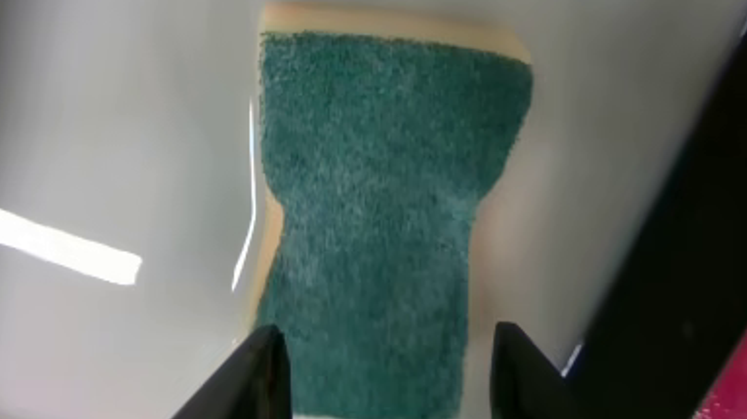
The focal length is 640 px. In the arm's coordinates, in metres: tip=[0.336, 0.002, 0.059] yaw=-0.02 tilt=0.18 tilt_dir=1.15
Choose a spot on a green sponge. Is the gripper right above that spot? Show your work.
Green sponge: at (393, 114)
Where the gripper would land: (373, 239)
Error right in the image: about 0.004 m
Error up in the image: about 0.027 m
Image right, in the arm's axes = (cos(yaw), sin(yaw)) = (cos(-0.02), sin(-0.02)) = (1.000, -0.020)
Image up, in the arm's axes = (-sin(yaw), cos(yaw)) = (0.020, 1.000)
Move = error right * image right + error up * image up = 0.004 * (1.000, -0.020) + 0.027 * (0.020, 1.000) = (0.005, 0.027) m
Goal = tip + move = (0.336, 0.002) + (0.005, 0.027) = (0.341, 0.029) m
Length of the move = sqrt(0.005^2 + 0.027^2) = 0.027 m
Lined up (within 0.02 m)? 0.027 >= 0.02, so no
